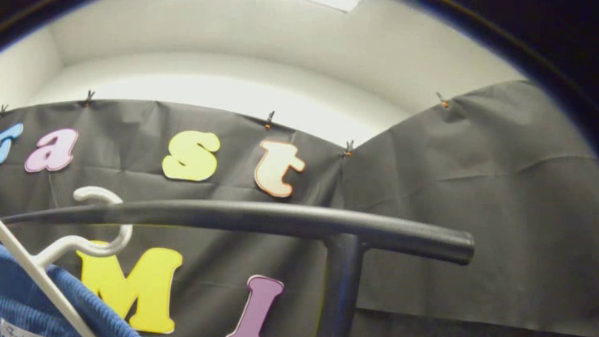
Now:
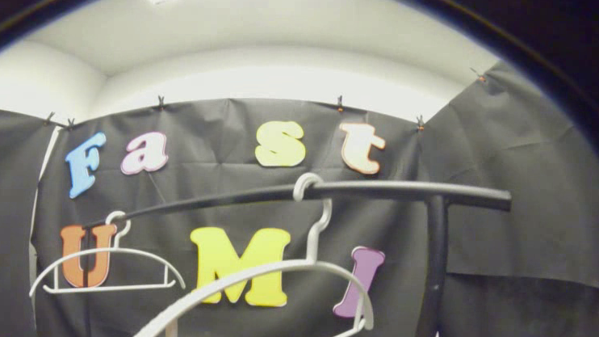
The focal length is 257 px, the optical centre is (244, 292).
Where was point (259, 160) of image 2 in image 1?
[164, 171]
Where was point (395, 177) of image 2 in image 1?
[308, 202]
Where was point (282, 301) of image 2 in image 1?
[169, 327]
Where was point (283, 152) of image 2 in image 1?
[192, 165]
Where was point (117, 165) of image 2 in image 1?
[22, 160]
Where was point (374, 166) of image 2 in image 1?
[286, 189]
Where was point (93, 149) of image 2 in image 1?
[7, 140]
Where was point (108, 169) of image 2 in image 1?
[13, 164]
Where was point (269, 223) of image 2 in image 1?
[162, 242]
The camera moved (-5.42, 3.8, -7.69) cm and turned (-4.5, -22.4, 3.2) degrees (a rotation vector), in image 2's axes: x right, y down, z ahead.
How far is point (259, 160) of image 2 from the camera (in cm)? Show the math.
In image 1: (164, 171)
Lens distortion: too large to triangulate
Depth ≈ 86.1 cm
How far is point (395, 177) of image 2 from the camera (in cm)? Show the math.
In image 1: (308, 202)
Lens distortion: too large to triangulate
Depth ≈ 81.2 cm
